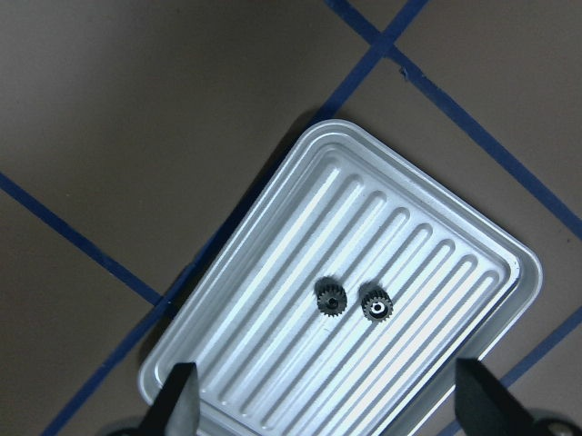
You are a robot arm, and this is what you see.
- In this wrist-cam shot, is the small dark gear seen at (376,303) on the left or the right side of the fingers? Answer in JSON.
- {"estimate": "right"}
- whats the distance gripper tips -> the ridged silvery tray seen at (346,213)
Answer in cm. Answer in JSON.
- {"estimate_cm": 15.3}
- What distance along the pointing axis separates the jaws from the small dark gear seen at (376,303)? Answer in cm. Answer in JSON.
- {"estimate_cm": 14.1}
